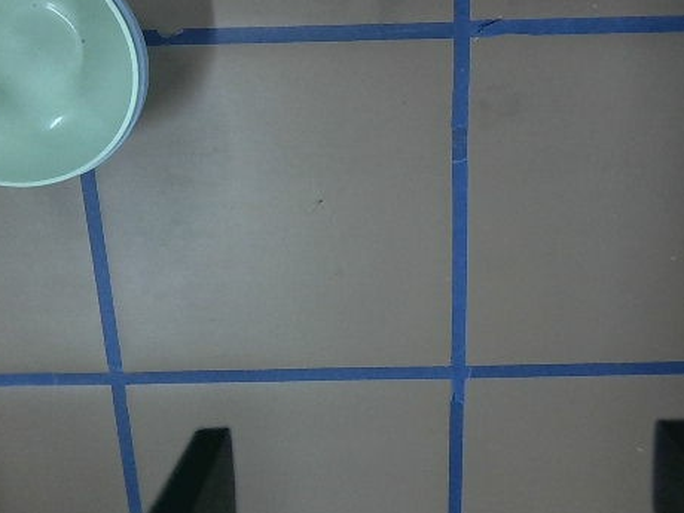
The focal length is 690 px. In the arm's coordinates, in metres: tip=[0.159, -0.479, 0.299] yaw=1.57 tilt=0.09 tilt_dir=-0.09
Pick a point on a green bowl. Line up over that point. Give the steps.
Green bowl: pixel (30, 52)
Where the gripper would land: (410, 186)
Offset right in the picture ~ -0.235 m
Offset up in the picture ~ 0.094 m
Picture right, in the arm's axes = (cos(yaw), sin(yaw)) = (cos(1.57), sin(1.57)) = (0.001, 1.000)
Picture up, in the arm's axes = (-sin(yaw), cos(yaw)) = (-1.000, 0.001)
Move = offset right * picture right + offset up * picture up = -0.235 * (0.001, 1.000) + 0.094 * (-1.000, 0.001) = (-0.094, -0.235) m
New position = tip + move = (0.159, -0.479) + (-0.094, -0.235) = (0.065, -0.714) m
Length of the move = sqrt((-0.094)**2 + (-0.235)**2) = 0.253 m
Already lined up (within 0.02 m)? 0.253 >= 0.02, so no
